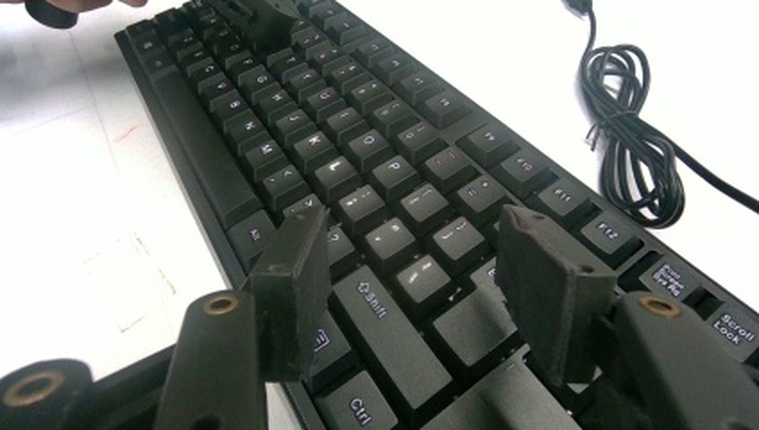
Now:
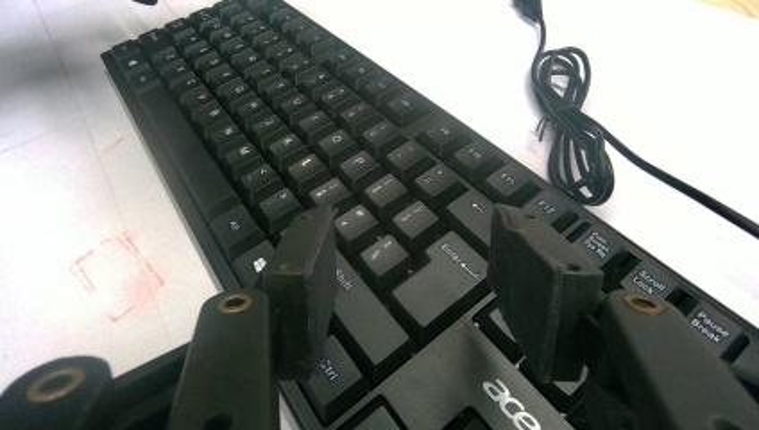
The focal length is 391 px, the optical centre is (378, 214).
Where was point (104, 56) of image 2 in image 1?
[118, 36]
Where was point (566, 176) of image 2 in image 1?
[622, 192]
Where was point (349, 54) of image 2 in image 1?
[382, 44]
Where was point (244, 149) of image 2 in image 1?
[266, 147]
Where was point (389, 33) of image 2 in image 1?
[422, 21]
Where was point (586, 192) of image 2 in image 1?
[648, 213]
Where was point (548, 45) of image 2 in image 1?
[599, 41]
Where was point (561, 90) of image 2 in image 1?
[615, 93]
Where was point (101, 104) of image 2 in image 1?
[113, 89]
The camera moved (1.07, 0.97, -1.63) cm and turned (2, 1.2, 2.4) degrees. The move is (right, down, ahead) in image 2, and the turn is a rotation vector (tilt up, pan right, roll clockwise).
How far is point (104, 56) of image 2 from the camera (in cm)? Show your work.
Same point in image 1: (118, 36)
Lens distortion: small
Corrected for the turn = (118, 36) rotated by (-2, -1.2, -2.4) degrees = (103, 61)
Parallax in y = 61 - 56 = 5 px, too small to triangulate
Depth by eye ≈ 26.0 cm
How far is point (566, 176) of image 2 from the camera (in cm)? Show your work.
Same point in image 1: (622, 192)
Lens distortion: small
Corrected for the turn = (622, 192) rotated by (-2, -1.2, -2.4) degrees = (610, 196)
Parallax in x = 610 - 566 = 44 px
Pixels from centre = 610 - 378 = 232 px
Depth = (focal length · move right - pixels from centre · move ahead) / parallax = (391 · 1.07 - 232 · (-1.63)) / 44 = (418.37 - (-378.16)) / 44 = 796.53 / 44 = 18.1 cm
